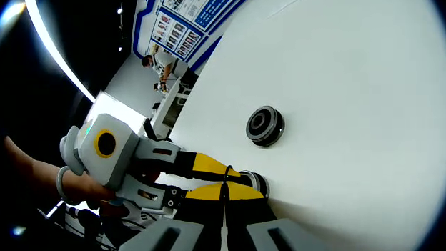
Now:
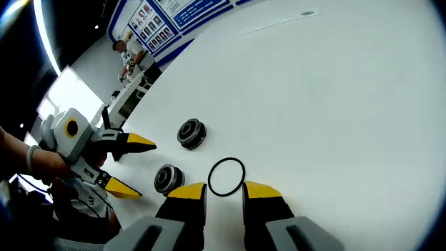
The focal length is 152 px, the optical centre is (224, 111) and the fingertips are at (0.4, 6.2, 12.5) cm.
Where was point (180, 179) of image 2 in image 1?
[264, 186]
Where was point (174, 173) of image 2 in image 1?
[255, 180]
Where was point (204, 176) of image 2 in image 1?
[290, 178]
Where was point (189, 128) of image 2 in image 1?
[263, 119]
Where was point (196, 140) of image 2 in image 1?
[274, 134]
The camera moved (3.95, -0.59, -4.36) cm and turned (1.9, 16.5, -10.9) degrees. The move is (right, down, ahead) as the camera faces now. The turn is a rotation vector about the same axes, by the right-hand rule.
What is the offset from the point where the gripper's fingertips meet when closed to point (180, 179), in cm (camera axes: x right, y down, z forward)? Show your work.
Same point in image 1: (264, 186)
Lens distortion: too large to triangulate
Depth by eye ~ 16.3 cm
Right of the camera ~ -5.3 cm
Down from the camera ~ 8.1 cm
From the fingertips = (right, down, depth) - fingertips = (-5.3, 8.1, 16.3) - (0.4, 6.2, 12.5) = (-5.7, 1.9, 3.8) cm
Is that point where the fingertips would close? no
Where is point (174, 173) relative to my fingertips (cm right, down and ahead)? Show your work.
Same point in image 1: (255, 180)
Lens distortion: too large to triangulate
Depth by eye ~ 16.2 cm
Right of the camera ~ -6.0 cm
Down from the camera ~ 7.3 cm
From the fingertips = (right, down, depth) - fingertips = (-6.0, 7.3, 16.2) - (0.4, 6.2, 12.5) = (-6.4, 1.1, 3.7) cm
Is that point where the fingertips would close? no
